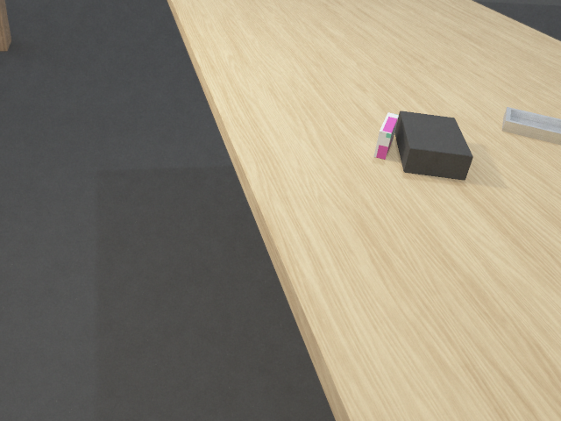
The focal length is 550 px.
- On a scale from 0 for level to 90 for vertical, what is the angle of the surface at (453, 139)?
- 0°
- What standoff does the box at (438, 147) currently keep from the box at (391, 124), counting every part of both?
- 0.5cm
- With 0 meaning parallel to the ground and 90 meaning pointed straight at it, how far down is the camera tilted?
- 33°
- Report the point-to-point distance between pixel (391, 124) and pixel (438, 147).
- 7.7cm
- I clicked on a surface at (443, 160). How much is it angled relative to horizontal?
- 90°
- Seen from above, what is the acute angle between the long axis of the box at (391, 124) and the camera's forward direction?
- 15°
